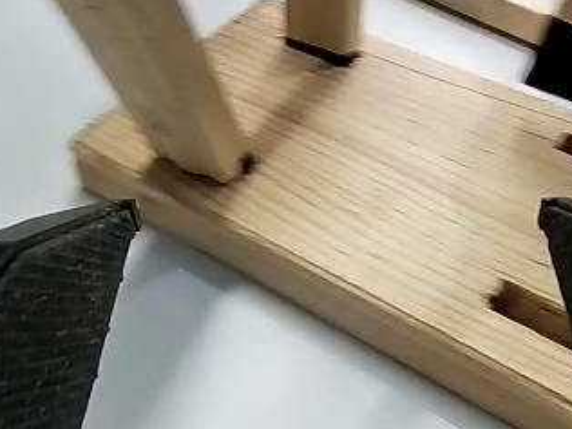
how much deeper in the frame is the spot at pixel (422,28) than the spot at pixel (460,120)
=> around 83 millimeters
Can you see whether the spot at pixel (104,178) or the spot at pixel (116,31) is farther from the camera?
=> the spot at pixel (104,178)
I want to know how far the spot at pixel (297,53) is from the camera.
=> around 261 millimeters
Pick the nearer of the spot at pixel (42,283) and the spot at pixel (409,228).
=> the spot at pixel (42,283)
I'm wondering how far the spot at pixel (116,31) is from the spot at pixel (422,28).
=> around 219 millimeters
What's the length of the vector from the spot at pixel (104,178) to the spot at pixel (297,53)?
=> around 108 millimeters
